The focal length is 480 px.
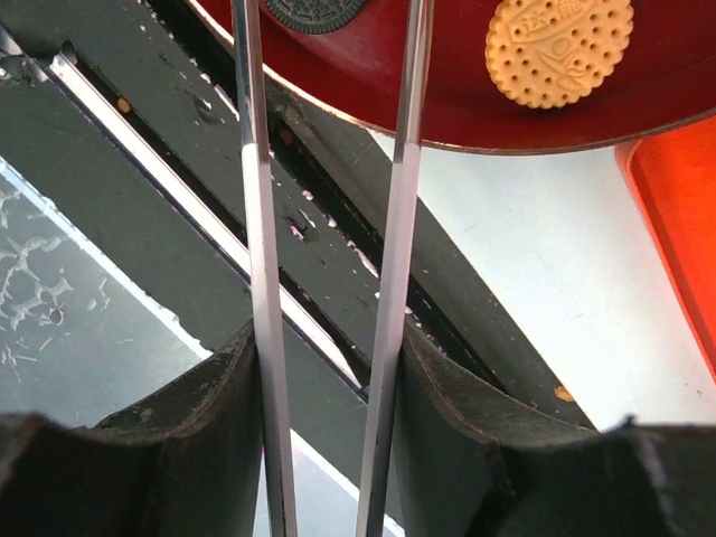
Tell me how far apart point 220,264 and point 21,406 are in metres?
0.227

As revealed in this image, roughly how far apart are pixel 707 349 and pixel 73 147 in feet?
1.072

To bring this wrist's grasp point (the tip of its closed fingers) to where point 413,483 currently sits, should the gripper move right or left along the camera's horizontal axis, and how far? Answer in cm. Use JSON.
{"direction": "right", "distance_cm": 2.0}

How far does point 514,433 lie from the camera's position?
6.5cm

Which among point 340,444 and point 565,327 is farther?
point 340,444

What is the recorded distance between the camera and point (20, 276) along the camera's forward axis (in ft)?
0.914

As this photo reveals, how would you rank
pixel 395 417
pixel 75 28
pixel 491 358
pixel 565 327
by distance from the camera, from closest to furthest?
pixel 395 417 < pixel 75 28 < pixel 565 327 < pixel 491 358

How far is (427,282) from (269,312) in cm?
14.8

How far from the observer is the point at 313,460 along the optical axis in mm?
329

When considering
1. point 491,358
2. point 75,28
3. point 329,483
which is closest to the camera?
point 75,28

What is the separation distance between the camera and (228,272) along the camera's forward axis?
0.257 meters

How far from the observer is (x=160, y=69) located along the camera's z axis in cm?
20.9

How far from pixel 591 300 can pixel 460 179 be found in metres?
0.091

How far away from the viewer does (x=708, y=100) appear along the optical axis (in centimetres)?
17.1

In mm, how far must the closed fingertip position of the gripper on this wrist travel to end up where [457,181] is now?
105

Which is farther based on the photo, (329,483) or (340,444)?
(329,483)

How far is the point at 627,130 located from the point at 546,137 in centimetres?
2.7

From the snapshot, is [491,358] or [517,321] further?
[491,358]

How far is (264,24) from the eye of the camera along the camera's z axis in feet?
0.598

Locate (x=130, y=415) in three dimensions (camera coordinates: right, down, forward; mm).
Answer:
(-35, 23, 73)

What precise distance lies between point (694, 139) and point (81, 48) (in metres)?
0.262

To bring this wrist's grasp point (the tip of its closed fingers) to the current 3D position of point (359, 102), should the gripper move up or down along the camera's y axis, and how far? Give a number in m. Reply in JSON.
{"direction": "up", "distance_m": 0.082}

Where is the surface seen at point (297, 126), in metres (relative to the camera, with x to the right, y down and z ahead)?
(-0.028, -0.065, 0.221)

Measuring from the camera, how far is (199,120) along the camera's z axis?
0.718ft

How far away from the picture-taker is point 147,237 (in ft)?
0.828

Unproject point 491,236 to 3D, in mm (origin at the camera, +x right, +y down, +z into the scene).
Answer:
(63, -15, 232)

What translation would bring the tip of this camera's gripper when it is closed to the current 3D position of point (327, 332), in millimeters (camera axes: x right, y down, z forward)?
(-9, 20, 126)
